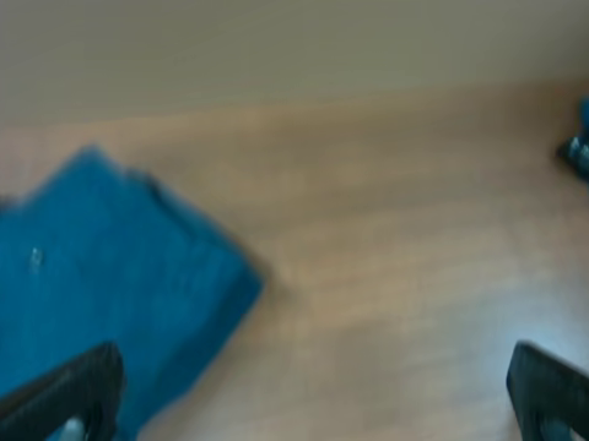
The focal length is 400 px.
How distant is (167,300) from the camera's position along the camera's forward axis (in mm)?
363

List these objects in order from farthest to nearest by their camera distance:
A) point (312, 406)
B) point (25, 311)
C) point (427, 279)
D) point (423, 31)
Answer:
point (423, 31)
point (427, 279)
point (312, 406)
point (25, 311)

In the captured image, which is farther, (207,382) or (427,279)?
(427,279)

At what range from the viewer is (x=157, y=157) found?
603mm

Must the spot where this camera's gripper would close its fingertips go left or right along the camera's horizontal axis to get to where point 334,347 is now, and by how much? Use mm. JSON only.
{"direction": "right", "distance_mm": 44}

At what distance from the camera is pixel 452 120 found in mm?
684

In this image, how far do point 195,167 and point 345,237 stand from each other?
244 mm

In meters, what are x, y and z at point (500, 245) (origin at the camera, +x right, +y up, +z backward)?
(0.304, -0.037, -0.569)

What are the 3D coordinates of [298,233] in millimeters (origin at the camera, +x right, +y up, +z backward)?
(7, -18, -557)

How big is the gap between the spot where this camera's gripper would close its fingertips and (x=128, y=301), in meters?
0.305

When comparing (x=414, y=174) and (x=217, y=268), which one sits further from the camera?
(x=414, y=174)

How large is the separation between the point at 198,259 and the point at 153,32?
0.312 metres

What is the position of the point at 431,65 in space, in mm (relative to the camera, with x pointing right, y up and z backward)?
(234, 265, -664)

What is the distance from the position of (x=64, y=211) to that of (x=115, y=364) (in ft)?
1.206

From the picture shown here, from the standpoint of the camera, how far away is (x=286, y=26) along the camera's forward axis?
21.29 inches

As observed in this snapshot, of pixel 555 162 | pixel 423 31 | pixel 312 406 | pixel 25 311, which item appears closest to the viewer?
pixel 25 311

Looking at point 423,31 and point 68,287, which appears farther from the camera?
point 423,31

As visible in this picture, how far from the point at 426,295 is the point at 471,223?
14.5 centimetres

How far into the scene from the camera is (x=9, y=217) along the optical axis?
1.342ft

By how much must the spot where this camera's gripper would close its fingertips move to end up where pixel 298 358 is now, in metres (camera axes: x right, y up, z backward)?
(0.001, -0.131, -0.381)

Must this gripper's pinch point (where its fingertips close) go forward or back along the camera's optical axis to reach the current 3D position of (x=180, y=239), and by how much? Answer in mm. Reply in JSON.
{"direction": "forward", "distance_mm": 309}

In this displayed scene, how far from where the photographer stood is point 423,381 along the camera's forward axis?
1.543 feet

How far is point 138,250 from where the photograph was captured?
0.391m

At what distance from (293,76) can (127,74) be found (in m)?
0.238

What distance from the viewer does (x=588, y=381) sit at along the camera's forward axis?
0.224 ft

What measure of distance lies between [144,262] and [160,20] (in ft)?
1.008

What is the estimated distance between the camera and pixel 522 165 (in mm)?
646
